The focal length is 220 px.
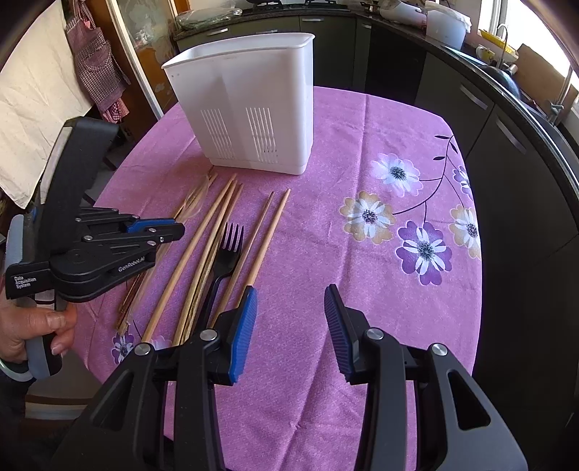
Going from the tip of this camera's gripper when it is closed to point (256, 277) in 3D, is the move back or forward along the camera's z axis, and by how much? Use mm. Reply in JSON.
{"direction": "forward", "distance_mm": 80}

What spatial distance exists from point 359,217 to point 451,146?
241mm

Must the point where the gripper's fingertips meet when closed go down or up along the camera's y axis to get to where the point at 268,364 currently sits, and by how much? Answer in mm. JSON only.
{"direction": "down", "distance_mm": 72}

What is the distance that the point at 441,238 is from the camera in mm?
207

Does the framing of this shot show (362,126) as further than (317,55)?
No

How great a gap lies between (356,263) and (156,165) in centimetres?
32.6

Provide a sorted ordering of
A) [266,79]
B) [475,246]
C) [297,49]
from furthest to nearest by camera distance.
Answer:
[475,246], [266,79], [297,49]

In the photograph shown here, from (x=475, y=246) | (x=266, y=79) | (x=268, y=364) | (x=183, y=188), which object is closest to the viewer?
(x=266, y=79)

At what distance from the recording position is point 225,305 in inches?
7.75

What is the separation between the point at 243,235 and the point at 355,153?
17.9 centimetres

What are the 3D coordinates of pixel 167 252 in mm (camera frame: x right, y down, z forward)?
(-138, 15, 230)

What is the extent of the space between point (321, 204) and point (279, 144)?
0.258 feet

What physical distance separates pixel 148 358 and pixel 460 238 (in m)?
0.293

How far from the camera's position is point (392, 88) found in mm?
889

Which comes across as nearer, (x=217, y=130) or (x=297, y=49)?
(x=297, y=49)

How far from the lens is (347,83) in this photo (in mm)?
1440

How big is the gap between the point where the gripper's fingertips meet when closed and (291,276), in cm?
7.7

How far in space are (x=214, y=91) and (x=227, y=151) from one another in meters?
0.085

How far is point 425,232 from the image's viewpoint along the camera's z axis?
0.213 meters

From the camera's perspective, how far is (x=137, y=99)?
87.0 centimetres

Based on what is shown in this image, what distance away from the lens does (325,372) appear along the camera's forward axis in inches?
6.45

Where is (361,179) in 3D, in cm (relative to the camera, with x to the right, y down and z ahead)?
(8.8, -7.1, 24.9)

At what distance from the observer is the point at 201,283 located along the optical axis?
0.677 feet

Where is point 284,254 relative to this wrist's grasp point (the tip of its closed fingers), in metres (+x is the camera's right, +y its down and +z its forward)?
(-0.003, -0.021, 0.087)

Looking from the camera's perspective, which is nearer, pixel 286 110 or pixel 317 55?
pixel 286 110

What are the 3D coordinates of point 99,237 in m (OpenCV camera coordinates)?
(-0.124, -0.001, 0.109)

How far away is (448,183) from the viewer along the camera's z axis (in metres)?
0.240
